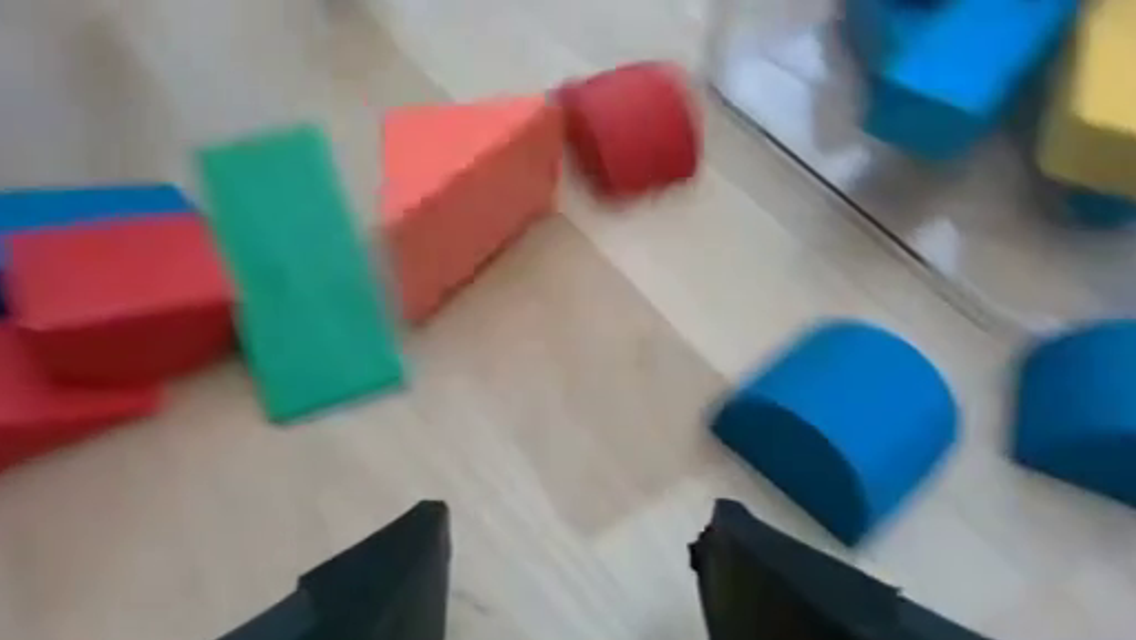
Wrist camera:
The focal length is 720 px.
Q1. Excluding the object nearer the right edge of the view, which one remains, the green bar at (315, 317) or the cyan block at (835, 421)?
(1) the green bar
(2) the cyan block
A1. (1) the green bar

Q2. Which vertical edge of the frame is not the closest one to the cyan block at (835, 421), right or left?
(1) right
(2) left
A2. (2) left

Q3. In image pixel coordinates, with x growing rightward, does the green bar at (315, 317) have a smaller x value than the yellow block at (1121, 145)?
(1) no
(2) yes
A3. (2) yes

